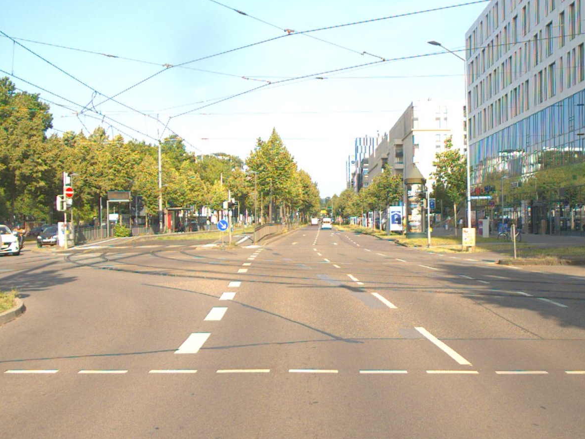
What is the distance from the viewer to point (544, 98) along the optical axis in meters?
70.4

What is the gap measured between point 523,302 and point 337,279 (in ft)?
20.9

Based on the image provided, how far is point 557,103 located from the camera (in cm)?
6566

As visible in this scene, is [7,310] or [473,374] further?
[7,310]

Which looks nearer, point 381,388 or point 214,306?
point 381,388

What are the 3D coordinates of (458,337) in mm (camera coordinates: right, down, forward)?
(2117, 1432, 10146)

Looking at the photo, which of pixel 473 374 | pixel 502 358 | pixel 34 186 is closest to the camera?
pixel 473 374

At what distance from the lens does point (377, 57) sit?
2215cm

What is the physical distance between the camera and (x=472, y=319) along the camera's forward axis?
11.8m

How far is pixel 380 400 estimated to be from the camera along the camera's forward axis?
6.63m

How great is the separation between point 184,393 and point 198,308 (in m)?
6.53

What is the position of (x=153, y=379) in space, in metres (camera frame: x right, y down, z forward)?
(-1.31, 1.44, 7.67)

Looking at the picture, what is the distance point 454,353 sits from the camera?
29.4 ft

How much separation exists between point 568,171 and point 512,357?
58.4 m

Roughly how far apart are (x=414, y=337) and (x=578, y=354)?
2105 mm

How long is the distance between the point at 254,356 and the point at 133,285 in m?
10.2

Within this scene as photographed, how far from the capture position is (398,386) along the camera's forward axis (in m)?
7.20

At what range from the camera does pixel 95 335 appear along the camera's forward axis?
10477mm

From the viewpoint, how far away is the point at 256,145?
2606 inches

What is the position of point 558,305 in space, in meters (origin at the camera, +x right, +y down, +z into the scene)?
(4.56, 1.40, 13.55)

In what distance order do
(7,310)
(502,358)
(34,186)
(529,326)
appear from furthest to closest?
(34,186), (7,310), (529,326), (502,358)

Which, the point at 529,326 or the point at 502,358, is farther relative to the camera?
the point at 529,326

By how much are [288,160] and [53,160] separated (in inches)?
910
